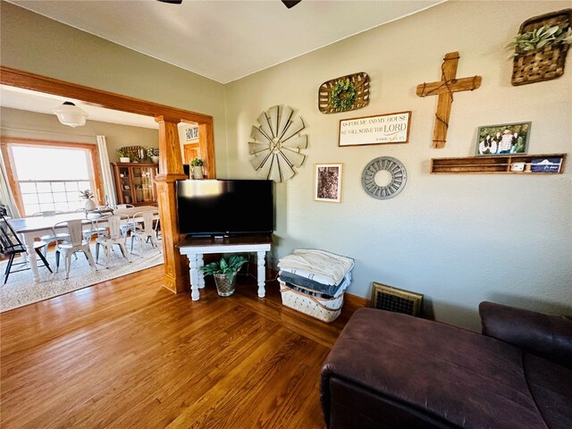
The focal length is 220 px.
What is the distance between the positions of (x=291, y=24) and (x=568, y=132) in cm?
197

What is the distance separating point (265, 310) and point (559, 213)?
7.63 ft

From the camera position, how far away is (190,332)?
2.00 metres

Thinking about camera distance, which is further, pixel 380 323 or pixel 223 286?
pixel 223 286

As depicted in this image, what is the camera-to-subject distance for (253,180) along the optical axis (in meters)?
2.53

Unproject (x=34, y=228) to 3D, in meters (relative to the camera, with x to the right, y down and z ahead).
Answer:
(-3.17, 0.17, 2.82)

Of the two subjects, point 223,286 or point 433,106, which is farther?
point 223,286

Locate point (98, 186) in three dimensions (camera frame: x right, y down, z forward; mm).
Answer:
(-4219, -634, 5039)

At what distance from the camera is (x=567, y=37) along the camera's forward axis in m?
1.24

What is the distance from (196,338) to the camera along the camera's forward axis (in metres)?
1.92

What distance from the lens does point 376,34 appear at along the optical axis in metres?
1.82

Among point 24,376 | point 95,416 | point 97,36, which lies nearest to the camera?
point 95,416

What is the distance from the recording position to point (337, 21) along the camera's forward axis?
1759mm

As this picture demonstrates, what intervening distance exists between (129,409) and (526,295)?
265 centimetres

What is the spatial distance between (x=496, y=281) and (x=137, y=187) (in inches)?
258

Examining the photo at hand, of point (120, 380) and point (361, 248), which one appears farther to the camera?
point (361, 248)

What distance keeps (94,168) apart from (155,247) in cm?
249

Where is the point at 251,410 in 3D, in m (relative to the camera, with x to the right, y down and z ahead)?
(-0.20, 1.16, 1.33)

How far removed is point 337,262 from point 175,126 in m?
2.30

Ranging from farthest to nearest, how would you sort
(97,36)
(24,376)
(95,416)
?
(97,36)
(24,376)
(95,416)

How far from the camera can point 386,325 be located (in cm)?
136

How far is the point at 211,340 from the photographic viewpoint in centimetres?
190

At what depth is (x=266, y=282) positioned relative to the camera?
288 cm
